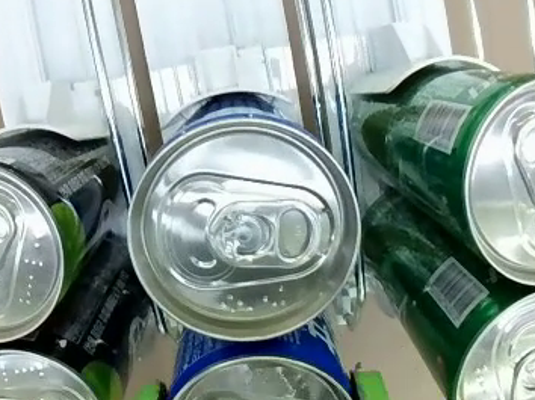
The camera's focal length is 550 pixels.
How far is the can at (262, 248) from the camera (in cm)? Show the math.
Real size ≈ 5.1 cm
Endpoints: (165, 147), (322, 310)
Apparent size = √((322 - 165)² + (310 - 147)²) = 226 px
Distance = focal length × real size / apparent size = 550 × 5.1 / 226 = 12.4 cm
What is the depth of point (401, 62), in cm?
19.5
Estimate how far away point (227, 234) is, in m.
0.12
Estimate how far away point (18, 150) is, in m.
0.16
